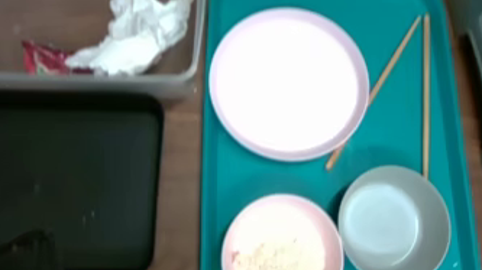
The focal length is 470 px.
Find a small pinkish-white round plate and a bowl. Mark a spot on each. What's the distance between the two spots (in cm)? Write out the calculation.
Small pinkish-white round plate: pixel (288, 67), depth ≈ 56.8 cm
Bowl: pixel (394, 218), depth ≈ 52.5 cm
Gap in the image plane ≈ 20.8 cm
Depth gap = 56.8 - 52.5 = 4.3 cm
Total distance = sqrt(gap in the image plane^2 + depth gap^2) = sqrt(20.8^2 + 4.3^2) = 21.2 cm
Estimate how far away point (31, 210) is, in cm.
48.3
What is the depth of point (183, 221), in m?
0.502
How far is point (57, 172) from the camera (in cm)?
49.8
